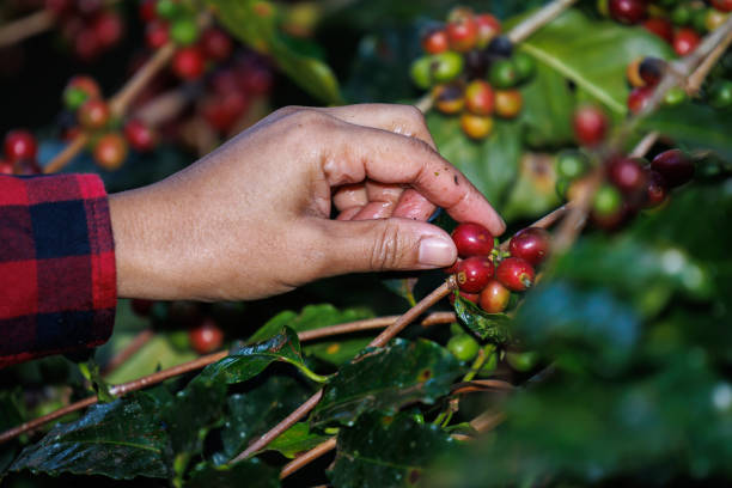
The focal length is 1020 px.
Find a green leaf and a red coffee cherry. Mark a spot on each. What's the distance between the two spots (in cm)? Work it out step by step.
Green leaf: pixel (105, 443), depth ≈ 35.8 cm
Red coffee cherry: pixel (473, 239), depth ≈ 37.2 cm
Difference across the image ≈ 14.8 cm
Depth difference = 37.2 - 35.8 = 1.4 cm
Distance = √(difference across the image² + depth difference²) = √(14.8² + 1.4²) = 14.9 cm
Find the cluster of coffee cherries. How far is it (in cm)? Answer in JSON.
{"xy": [473, 71], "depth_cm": 48.3}
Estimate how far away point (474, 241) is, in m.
0.372
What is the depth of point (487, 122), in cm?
48.9
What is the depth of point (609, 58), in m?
0.477
